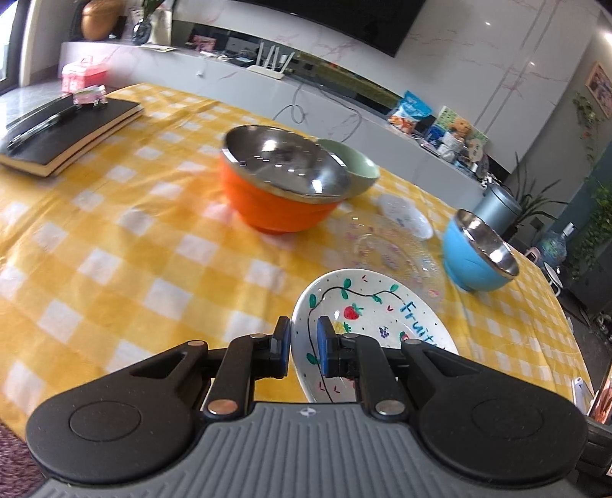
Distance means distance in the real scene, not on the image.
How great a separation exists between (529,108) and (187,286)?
86.25 inches

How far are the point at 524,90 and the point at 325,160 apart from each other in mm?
1970

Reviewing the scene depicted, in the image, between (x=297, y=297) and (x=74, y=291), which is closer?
(x=74, y=291)

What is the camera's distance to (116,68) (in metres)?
1.189

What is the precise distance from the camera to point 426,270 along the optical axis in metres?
0.342

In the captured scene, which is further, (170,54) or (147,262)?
(170,54)

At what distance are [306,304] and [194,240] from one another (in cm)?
12.0

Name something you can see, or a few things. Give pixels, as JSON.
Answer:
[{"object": "green bowl", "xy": [355, 168]}, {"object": "black notebook", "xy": [64, 134]}, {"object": "glass plate", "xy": [394, 252]}]

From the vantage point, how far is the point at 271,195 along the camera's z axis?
21.2 cm

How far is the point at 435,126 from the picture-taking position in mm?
1533

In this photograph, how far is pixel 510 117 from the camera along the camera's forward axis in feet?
4.526

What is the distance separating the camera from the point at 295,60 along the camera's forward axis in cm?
139.1

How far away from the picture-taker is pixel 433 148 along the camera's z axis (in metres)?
1.548

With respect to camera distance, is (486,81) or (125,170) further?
(486,81)

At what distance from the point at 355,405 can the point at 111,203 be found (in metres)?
0.261

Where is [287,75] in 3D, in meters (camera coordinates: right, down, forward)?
(-0.109, -1.024, 1.387)

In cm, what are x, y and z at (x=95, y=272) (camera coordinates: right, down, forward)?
(-15.6, 1.2, 16.8)

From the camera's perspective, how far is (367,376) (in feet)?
0.244
